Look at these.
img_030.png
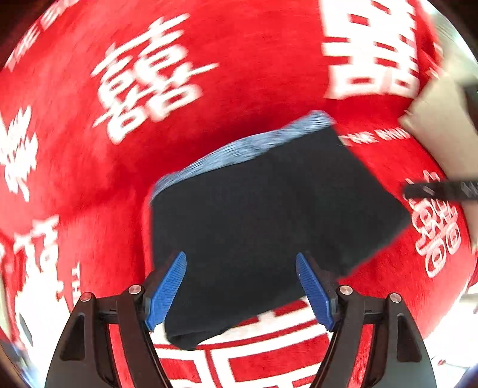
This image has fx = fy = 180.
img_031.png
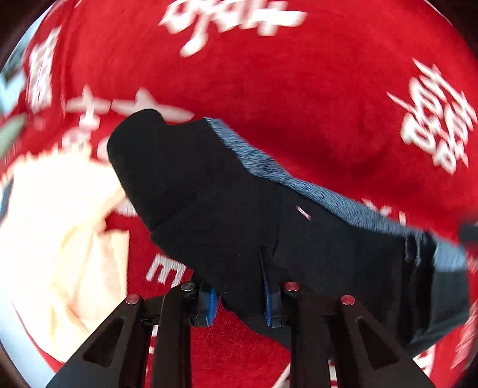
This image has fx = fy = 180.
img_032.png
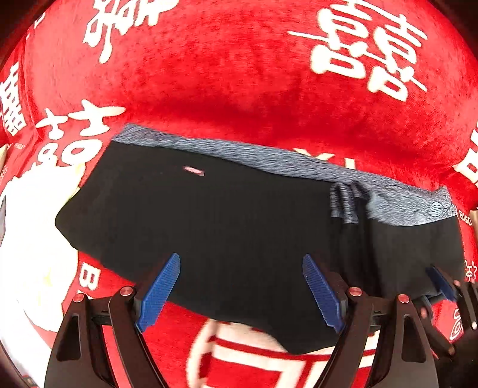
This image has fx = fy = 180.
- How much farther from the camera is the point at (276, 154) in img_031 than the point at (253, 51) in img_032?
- 92 mm
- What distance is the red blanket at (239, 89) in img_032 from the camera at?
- 207 mm
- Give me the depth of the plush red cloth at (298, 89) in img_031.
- 175 mm
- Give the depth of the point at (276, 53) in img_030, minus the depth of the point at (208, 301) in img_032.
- 30 mm
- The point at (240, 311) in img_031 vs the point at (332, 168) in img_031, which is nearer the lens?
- The point at (240, 311) in img_031
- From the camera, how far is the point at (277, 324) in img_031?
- 65 mm
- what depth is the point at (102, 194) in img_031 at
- 190 mm
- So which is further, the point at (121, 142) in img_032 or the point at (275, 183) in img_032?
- The point at (121, 142) in img_032
